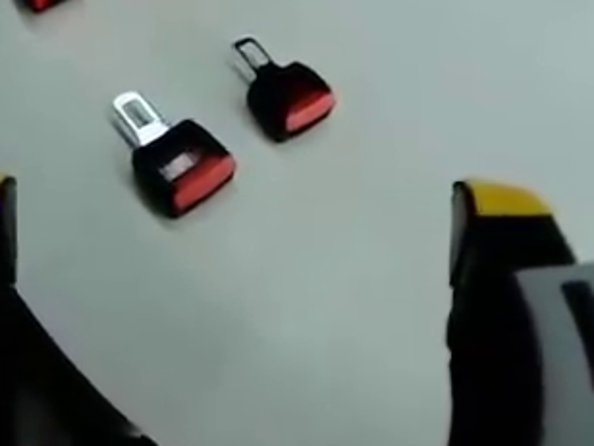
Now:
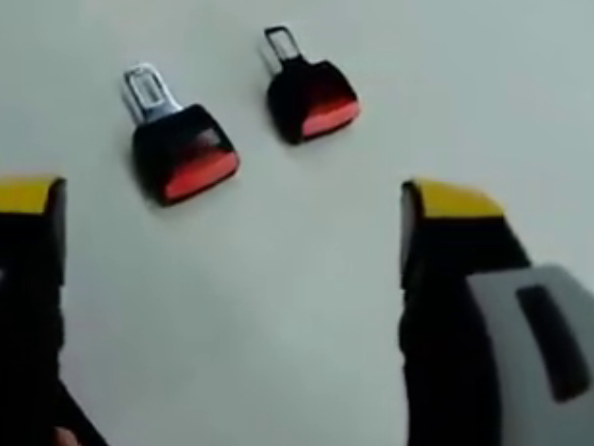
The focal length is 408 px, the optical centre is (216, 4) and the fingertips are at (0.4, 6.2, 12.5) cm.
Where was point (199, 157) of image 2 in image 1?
[198, 167]
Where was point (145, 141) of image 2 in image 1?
[144, 161]
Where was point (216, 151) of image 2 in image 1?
[213, 158]
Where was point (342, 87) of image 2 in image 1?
[315, 83]
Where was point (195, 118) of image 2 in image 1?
[188, 132]
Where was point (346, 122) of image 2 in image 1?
[324, 113]
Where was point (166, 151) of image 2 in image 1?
[166, 167]
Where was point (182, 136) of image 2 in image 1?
[178, 150]
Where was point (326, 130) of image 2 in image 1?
[308, 124]
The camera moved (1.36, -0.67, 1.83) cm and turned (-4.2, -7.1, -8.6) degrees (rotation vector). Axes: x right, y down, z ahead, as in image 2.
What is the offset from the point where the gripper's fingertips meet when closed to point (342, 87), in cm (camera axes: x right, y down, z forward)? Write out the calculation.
Match in image 1: (315, 83)
Lens distortion: too large to triangulate
Depth by eye ~ 24.8 cm
Right of the camera ~ 8.0 cm
Down from the camera ~ 5.3 cm
From the fingertips = (right, down, depth) - fingertips = (8.0, 5.3, 24.8) - (0.4, 6.2, 12.5) = (7.6, -0.9, 12.3) cm
Between the fingers? no
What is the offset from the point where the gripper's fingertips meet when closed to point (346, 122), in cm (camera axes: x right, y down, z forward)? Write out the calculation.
Match in image 1: (324, 113)
Lens distortion: small
Corrected for the turn = (324, 113) rotated by (4.2, 7.1, 8.6) degrees = (361, 104)
Disparity in y = 104 - 122 = -18 px
Pixels from centre = 104 - 4 = 100 px
Depth = (focal length * move down - pixels from centre * move ahead) / disparity = (408 * (-0.67) - 100 * 1.83) / (-18) = (-273.36 - 183) / (-18) = -456.36 / (-18) = 25.4 cm
Right of the camera ~ 8.6 cm
Down from the camera ~ 7.8 cm
From the fingertips = (right, down, depth) - fingertips = (8.6, 7.8, 25.4) - (0.4, 6.2, 12.5) = (8.2, 1.6, 12.9) cm
Between the fingers? no
